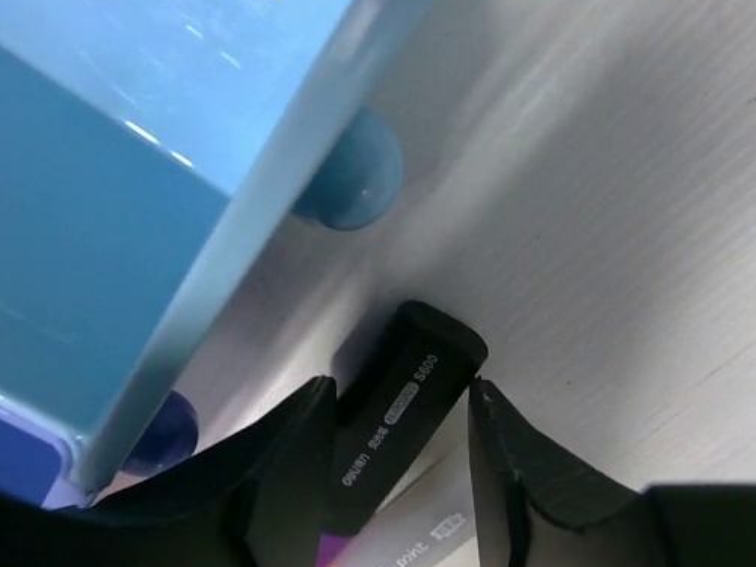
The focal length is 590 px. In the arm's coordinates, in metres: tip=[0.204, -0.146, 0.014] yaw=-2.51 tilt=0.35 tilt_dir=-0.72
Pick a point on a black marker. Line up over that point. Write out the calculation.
Black marker: at (424, 361)
Where the gripper would land: (400, 392)
Error right in the image ≈ 0.006 m
Error up in the image ≈ 0.015 m
Image right, in the arm's axes = (cos(yaw), sin(yaw)) = (cos(-2.51), sin(-2.51)) = (-0.807, -0.590)
Image up, in the arm's axes = (-sin(yaw), cos(yaw)) = (0.590, -0.807)
Move = error right × image right + error up × image up = 0.006 × (-0.807, -0.590) + 0.015 × (0.590, -0.807) = (0.004, -0.016) m
Goal = tip + move = (0.204, -0.146) + (0.004, -0.016) = (0.208, -0.162) m
Length of the move = √(0.004² + (-0.016)²) = 0.016 m
Lined up already (within 0.02 m)? 0.016 < 0.02, so yes
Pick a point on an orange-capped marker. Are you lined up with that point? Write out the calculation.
Orange-capped marker: at (403, 560)
Where the gripper would land: (400, 392)
Error right in the image ≈ -0.001 m
Error up in the image ≈ -0.060 m
Image right, in the arm's axes = (cos(yaw), sin(yaw)) = (cos(-2.51), sin(-2.51)) = (-0.807, -0.590)
Image up, in the arm's axes = (-sin(yaw), cos(yaw)) = (0.590, -0.807)
Move = error right × image right + error up × image up = -0.001 × (-0.807, -0.590) + (-0.060) × (0.590, -0.807) = (-0.035, 0.049) m
Goal = tip + move = (0.204, -0.146) + (-0.035, 0.049) = (0.169, -0.097) m
Length of the move = √((-0.035)² + 0.049²) = 0.060 m
Lined up (within 0.02 m)? 0.060 ≥ 0.02, so no
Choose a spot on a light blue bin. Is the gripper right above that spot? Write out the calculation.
Light blue bin: at (116, 186)
Where the gripper would land: (400, 392)
Error right in the image ≈ -0.050 m
Error up in the image ≈ 0.057 m
Image right, in the arm's axes = (cos(yaw), sin(yaw)) = (cos(-2.51), sin(-2.51)) = (-0.807, -0.590)
Image up, in the arm's axes = (-sin(yaw), cos(yaw)) = (0.590, -0.807)
Move = error right × image right + error up × image up = -0.050 × (-0.807, -0.590) + 0.057 × (0.590, -0.807) = (0.074, -0.016) m
Goal = tip + move = (0.204, -0.146) + (0.074, -0.016) = (0.278, -0.162) m
Length of the move = √(0.074² + (-0.016)²) = 0.076 m
Lined up (within 0.02 m)? 0.076 ≥ 0.02, so no
